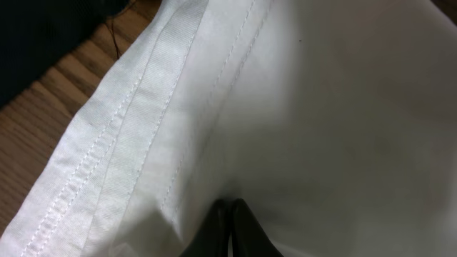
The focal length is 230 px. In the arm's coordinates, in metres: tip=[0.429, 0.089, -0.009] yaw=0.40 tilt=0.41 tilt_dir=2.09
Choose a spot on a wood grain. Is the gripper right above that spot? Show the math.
Wood grain: pixel (37, 115)
Where the gripper would land: (227, 209)
Offset right in the picture ≈ -0.083 m
Offset up in the picture ≈ 0.038 m
Picture right, in the arm's axes = (cos(yaw), sin(yaw)) = (cos(0.40), sin(0.40)) = (0.921, 0.389)
Picture up, in the arm's axes = (-sin(yaw), cos(yaw)) = (-0.389, 0.921)
Move = offset right × picture right + offset up × picture up = -0.083 × (0.921, 0.389) + 0.038 × (-0.389, 0.921) = (-0.091, 0.003) m
Target = tip + move = (0.429, 0.089) + (-0.091, 0.003) = (0.338, 0.092) m
Length of the move = √((-0.091)² + 0.003²) = 0.091 m
Lined up (within 0.02 m)? 0.091 ≥ 0.02, so no
